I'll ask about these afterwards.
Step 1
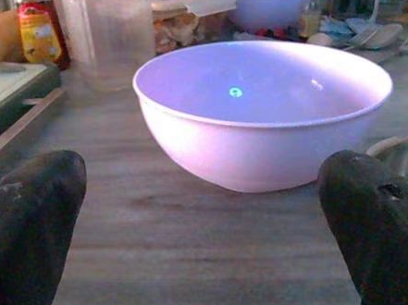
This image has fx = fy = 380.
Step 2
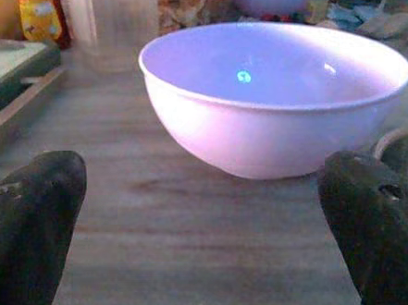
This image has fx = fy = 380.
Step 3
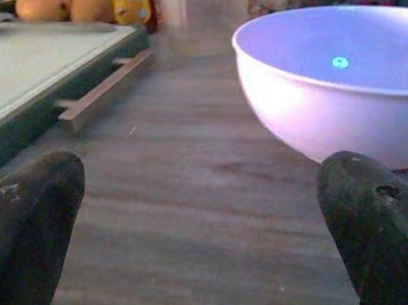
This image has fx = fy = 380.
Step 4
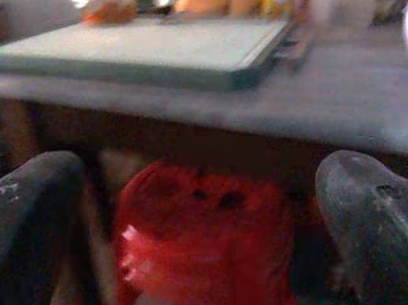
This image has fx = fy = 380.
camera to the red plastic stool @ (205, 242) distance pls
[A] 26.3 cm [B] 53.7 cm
[B] 53.7 cm
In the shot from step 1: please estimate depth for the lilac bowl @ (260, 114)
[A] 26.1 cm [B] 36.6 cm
[A] 26.1 cm
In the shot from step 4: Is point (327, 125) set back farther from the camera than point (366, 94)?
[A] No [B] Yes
[A] No
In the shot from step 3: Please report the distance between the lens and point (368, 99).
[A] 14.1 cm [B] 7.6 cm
[A] 14.1 cm
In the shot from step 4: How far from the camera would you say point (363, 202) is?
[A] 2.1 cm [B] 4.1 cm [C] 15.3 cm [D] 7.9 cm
[D] 7.9 cm
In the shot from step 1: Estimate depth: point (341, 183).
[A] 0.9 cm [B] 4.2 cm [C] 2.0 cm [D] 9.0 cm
[D] 9.0 cm
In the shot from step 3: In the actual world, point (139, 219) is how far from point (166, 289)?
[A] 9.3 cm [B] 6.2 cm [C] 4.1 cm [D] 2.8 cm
[C] 4.1 cm
